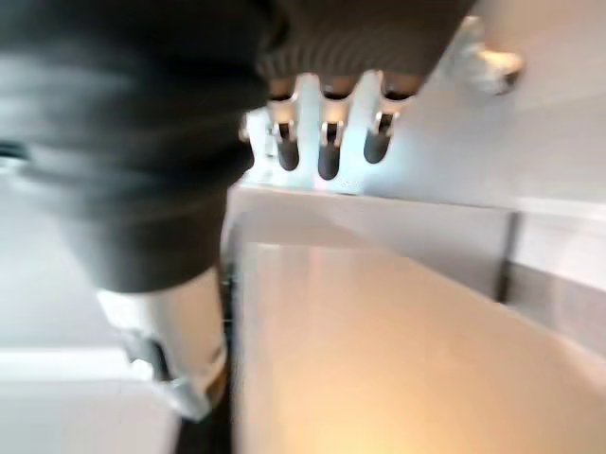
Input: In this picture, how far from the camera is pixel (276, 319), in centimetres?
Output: 13.8 centimetres
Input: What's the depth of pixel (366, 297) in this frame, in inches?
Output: 5.6 inches
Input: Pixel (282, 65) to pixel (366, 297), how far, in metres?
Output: 0.106 metres
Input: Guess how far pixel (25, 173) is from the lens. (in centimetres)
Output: 6.0 centimetres
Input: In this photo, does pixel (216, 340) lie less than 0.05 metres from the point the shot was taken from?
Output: no
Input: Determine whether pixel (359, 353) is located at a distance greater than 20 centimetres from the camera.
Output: no
